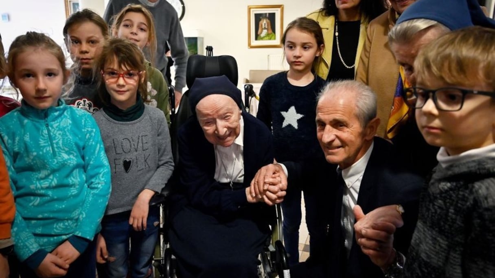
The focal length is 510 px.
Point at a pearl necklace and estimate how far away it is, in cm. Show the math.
Pixel: (339, 47)
Edge pixels: (336, 18), (347, 68)
Size in the image = √((347 - 336)² + (68 - 18)²) = 51 px
Physical size ≈ 21.4 cm
Depth = focal length × physical size / size in the image = 510 × 21.4 / 51 = 214.0 cm
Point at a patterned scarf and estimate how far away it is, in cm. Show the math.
Pixel: (398, 107)
Edge pixels: (392, 137), (403, 68)
Size in the image = √((403 - 392)² + (137 - 68)²) = 70 px
Physical size ≈ 23.7 cm
Depth = focal length × physical size / size in the image = 510 × 23.7 / 70 = 172.7 cm
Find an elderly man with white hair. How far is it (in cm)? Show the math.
Pixel: (347, 181)
Edge pixels: (344, 276), (351, 80)
Size in the image = √((351 - 344)² + (276 - 80)²) = 196 px
Physical size ≈ 61.9 cm
Depth = focal length × physical size / size in the image = 510 × 61.9 / 196 = 161.1 cm
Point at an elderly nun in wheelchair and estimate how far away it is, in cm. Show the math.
Pixel: (220, 185)
Edge pixels: (219, 276), (222, 75)
Size in the image = √((222 - 219)² + (276 - 75)²) = 201 px
Physical size ≈ 73.3 cm
Depth = focal length × physical size / size in the image = 510 × 73.3 / 201 = 186.0 cm
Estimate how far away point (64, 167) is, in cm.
161.1
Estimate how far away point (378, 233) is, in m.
1.361
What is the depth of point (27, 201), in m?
1.584
